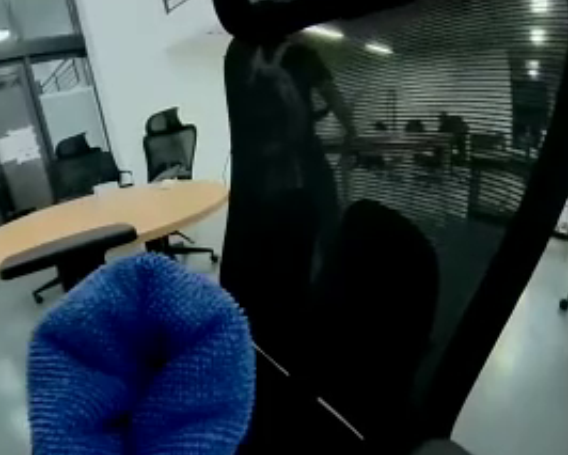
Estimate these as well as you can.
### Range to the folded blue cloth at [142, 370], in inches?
3 inches

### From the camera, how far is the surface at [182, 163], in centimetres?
230 centimetres

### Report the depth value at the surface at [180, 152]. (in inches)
91 inches

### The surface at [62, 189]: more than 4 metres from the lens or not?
no

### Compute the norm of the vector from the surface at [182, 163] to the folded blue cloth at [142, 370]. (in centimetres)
239 centimetres

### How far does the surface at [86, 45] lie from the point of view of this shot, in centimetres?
387 centimetres

